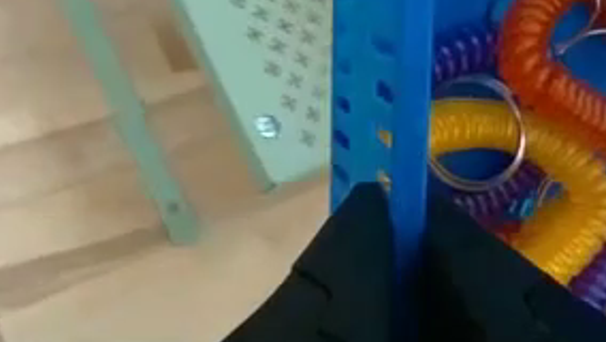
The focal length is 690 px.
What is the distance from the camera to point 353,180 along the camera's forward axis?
0.419 feet

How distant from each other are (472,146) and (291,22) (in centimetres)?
15.4

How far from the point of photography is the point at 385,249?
8.3cm

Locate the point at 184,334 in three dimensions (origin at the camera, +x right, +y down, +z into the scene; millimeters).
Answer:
(-60, 82, 363)

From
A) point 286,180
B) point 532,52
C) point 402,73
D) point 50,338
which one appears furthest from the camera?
point 50,338

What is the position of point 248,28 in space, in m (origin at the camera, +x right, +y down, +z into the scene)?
(-0.022, -0.058, 0.276)

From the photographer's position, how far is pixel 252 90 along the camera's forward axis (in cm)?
26.8

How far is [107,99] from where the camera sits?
1.258 ft

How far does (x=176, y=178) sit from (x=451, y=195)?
0.826 feet

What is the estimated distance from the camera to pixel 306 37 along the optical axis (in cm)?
28.8

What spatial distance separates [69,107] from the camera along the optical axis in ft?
1.226

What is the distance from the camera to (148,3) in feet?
1.363

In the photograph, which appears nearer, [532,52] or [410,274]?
[410,274]

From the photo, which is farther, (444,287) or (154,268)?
(154,268)

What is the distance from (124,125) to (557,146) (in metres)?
0.278

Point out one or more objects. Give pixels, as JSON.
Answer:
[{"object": "orange ring", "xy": [598, 73]}, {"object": "yellow ring", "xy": [536, 154]}]

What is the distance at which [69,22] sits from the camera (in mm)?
388

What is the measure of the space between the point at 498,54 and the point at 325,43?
14.7 cm
